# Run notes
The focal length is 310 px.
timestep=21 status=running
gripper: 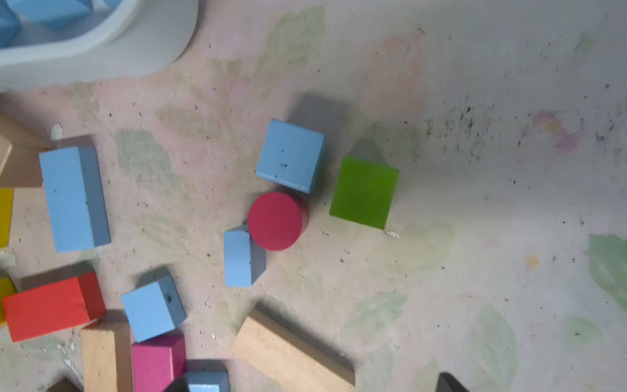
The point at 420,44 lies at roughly 18.5 cm from the camera.
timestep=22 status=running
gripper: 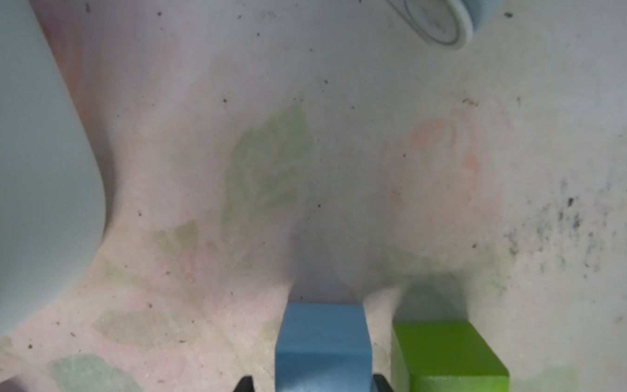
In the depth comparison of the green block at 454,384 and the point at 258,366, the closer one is the green block at 454,384.
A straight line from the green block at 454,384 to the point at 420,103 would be 8.4 cm long.
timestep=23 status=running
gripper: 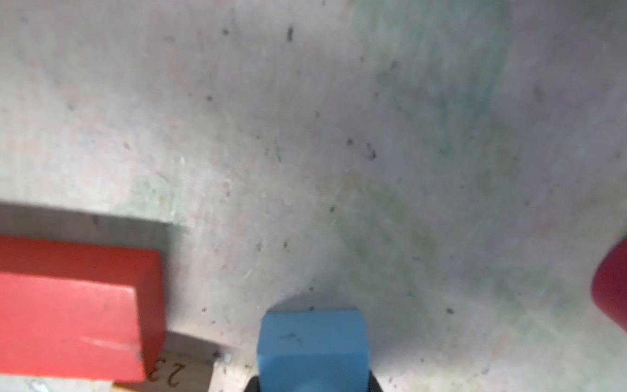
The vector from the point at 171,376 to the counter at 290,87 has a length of 8.0 cm.
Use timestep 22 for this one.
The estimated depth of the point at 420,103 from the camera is 11.1 cm.
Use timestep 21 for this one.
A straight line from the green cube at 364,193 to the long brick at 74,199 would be 17.9 cm long.
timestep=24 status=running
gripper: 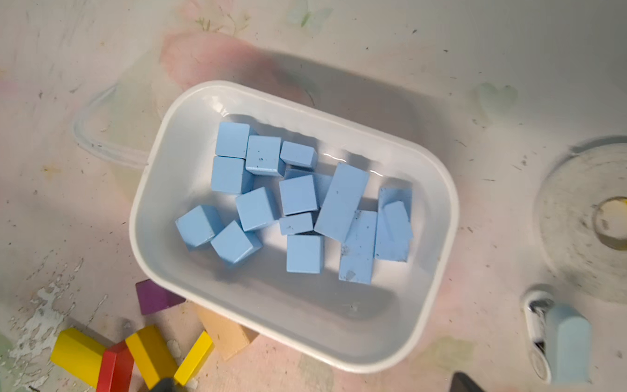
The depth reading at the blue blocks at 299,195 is 28.9 cm.
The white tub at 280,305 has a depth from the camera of 28.9 cm.
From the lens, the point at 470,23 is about 31.2 cm away.
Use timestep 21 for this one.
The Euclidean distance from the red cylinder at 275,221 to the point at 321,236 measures 3.9 cm.
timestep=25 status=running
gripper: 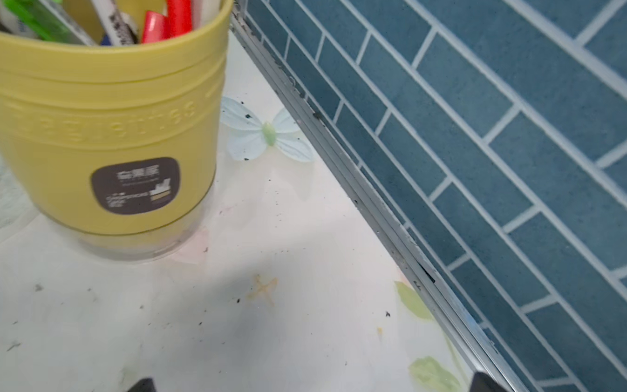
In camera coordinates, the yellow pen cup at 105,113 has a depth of 11.9 cm.
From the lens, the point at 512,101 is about 24.8 cm away.
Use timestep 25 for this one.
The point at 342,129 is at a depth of 41.5 cm.
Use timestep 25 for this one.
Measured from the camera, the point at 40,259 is 20.1 cm away.
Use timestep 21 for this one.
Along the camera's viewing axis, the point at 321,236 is 19.4 cm out.
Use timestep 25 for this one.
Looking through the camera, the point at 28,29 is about 14.1 cm away.
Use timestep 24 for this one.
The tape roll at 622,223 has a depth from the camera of 27.2 cm.
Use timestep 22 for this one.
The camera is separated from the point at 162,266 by 12.3 cm.
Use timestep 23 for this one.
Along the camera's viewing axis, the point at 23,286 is 6.5 cm out.
